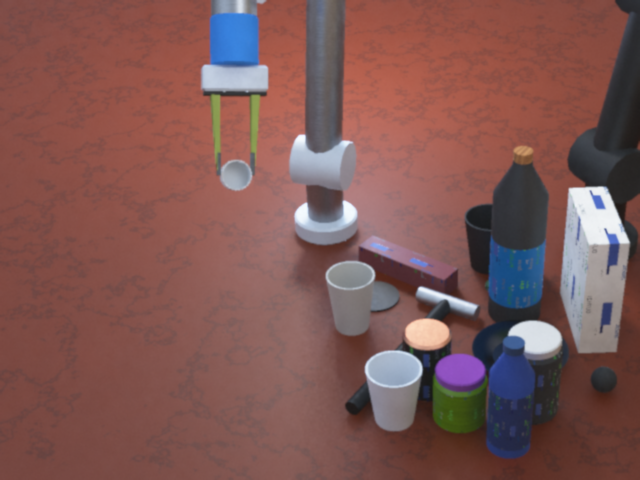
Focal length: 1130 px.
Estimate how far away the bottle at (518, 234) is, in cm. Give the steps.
Physical size ≈ 8.5 cm
Edge pixels: (491, 233), (545, 235)
Size in the image = sqrt((545 - 491)^2 + (235 - 233)^2) = 54 px
Distance from the camera = focal length * physical size / size in the image = 1130 * 8.5 / 54 = 177.9 cm
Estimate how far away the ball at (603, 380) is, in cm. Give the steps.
Physical size ≈ 3.8 cm
Edge pixels: (603, 367), (603, 392)
Size in the image = 392 - 367 = 25 px
Distance from the camera = focal length * physical size / size in the image = 1130 * 3.8 / 25 = 171.8 cm
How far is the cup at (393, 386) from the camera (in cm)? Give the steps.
Physical size ≈ 11.7 cm
Edge pixels: (393, 351), (393, 430)
Size in the image = 430 - 351 = 79 px
Distance from the camera = focal length * physical size / size in the image = 1130 * 11.7 / 79 = 167.4 cm
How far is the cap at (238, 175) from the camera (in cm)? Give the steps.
Physical size ≈ 4.7 cm
Edge pixels: (220, 175), (251, 175)
Size in the image = 251 - 220 = 31 px
Distance from the camera = focal length * physical size / size in the image = 1130 * 4.7 / 31 = 171.3 cm
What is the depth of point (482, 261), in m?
1.99
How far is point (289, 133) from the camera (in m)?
2.49
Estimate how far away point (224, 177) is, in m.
1.72
